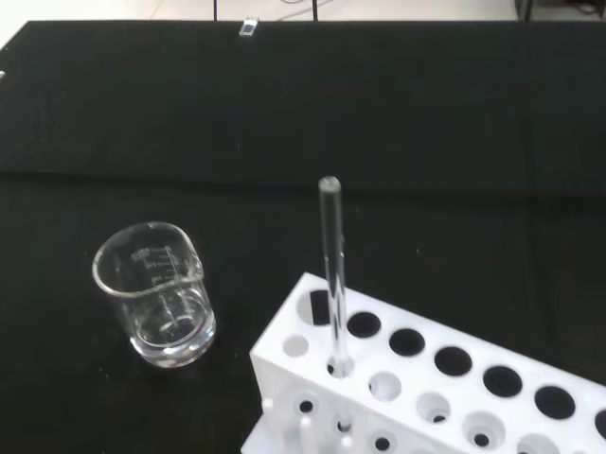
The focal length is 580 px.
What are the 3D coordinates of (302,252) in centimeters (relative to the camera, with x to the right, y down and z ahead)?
(-0.3, 2.2, 51.9)

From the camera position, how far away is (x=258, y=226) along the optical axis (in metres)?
0.546

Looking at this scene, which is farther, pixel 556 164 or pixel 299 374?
pixel 556 164

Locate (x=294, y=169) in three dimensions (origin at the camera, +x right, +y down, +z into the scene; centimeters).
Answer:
(-1.1, -6.1, 59.8)

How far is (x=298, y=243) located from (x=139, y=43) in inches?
17.58

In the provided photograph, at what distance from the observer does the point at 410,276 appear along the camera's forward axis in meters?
0.491

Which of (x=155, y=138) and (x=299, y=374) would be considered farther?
(x=155, y=138)

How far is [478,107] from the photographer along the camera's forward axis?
2.117 ft

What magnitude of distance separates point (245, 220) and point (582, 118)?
1.222 feet

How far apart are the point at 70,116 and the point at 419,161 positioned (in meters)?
0.415

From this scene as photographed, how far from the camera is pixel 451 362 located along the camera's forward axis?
0.343 m

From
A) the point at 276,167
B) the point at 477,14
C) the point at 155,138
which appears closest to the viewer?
the point at 276,167

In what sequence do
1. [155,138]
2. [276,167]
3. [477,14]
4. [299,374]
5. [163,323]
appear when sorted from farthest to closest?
[477,14]
[155,138]
[276,167]
[163,323]
[299,374]

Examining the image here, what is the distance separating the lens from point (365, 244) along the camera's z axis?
0.519 meters

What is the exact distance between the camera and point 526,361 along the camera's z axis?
1.094 ft

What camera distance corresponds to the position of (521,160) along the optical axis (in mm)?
580

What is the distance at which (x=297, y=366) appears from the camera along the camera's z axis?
343mm

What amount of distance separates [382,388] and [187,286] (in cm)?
14.9

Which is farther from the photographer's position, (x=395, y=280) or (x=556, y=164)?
(x=556, y=164)

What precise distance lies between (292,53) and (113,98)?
233 mm

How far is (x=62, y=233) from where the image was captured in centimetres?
56.0

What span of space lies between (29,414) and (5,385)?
0.037 metres

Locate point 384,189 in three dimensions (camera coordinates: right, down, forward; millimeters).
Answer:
(77, -38, 566)
